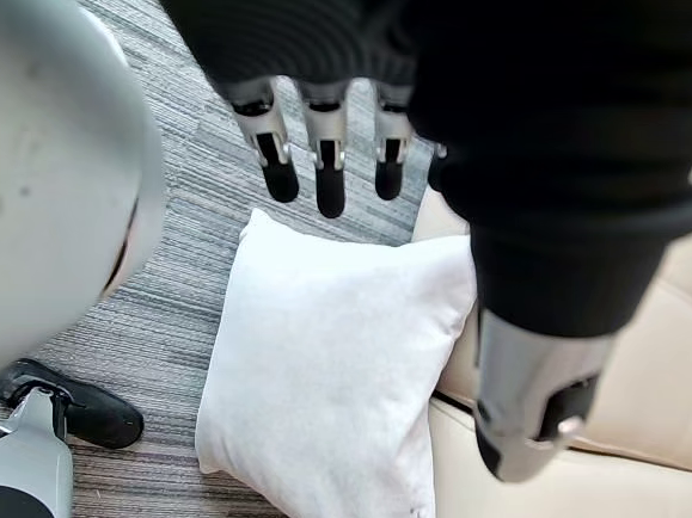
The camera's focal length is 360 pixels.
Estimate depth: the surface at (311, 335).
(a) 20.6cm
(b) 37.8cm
b
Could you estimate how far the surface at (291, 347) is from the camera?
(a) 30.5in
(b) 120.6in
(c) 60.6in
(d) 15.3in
d
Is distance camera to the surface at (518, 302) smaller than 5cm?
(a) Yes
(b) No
b
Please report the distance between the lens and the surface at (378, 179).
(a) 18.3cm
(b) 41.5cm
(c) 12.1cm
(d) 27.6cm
a
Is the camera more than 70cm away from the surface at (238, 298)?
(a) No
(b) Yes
a
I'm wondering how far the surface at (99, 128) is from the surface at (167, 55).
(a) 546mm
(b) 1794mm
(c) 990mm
a
